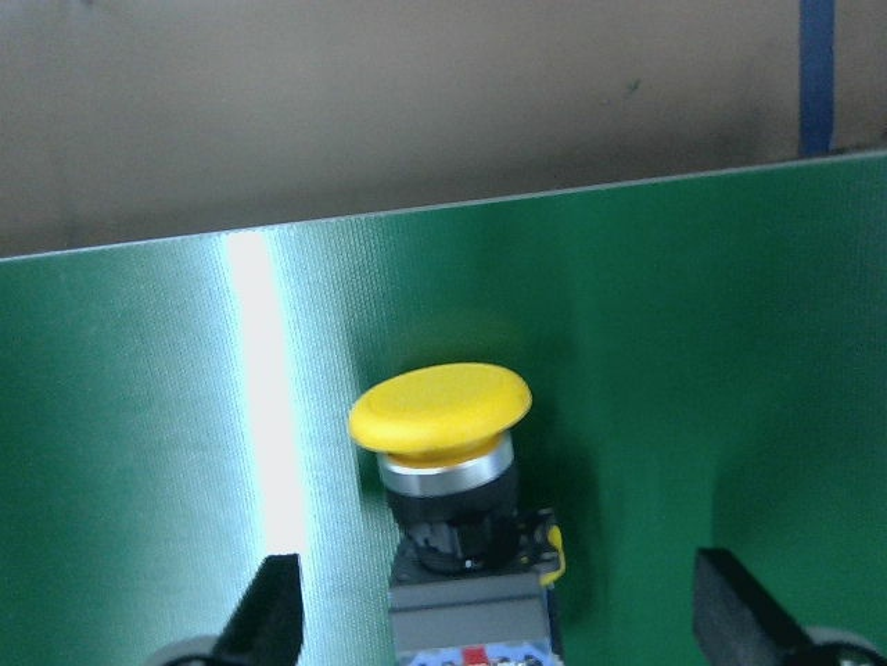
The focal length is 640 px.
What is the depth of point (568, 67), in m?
0.206
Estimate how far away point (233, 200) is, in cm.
22.6
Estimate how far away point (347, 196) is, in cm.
22.2
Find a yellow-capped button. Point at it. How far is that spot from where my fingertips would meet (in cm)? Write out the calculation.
Where the fingertips would meet: pixel (493, 565), depth ≈ 16.0 cm
Yellow-capped button: pixel (438, 412), depth ≈ 13.5 cm
Ahead = object depth - fingertip depth = 13.5 - 16.0 = -2.5 cm
Right of the fingertips ≈ -1.3 cm
Down from the fingertips ≈ -4.1 cm
Distance = √(ahead² + right² + down²) = √((-2.5)² + (-1.3)² + (-4.1)²) = 5.0 cm
